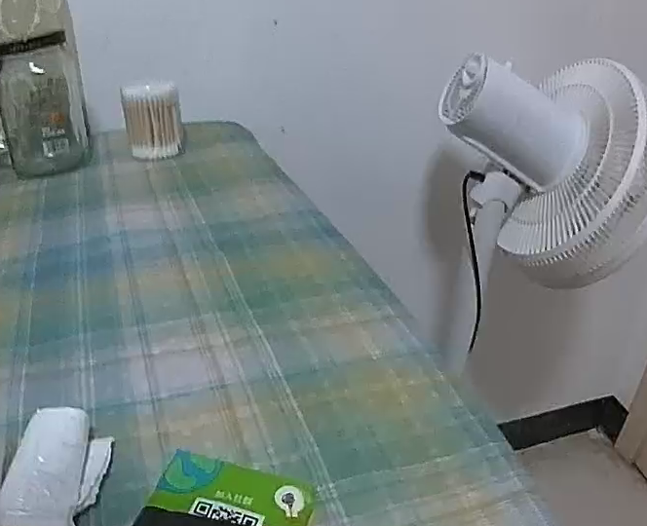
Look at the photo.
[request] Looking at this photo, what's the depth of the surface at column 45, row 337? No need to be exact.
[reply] Around 30 cm.
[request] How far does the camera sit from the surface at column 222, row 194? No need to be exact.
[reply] Depth: 48 cm.
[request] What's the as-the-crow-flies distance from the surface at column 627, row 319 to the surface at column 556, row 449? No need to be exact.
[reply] About 33 cm, straight-line.
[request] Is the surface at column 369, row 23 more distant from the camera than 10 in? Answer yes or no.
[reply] Yes.
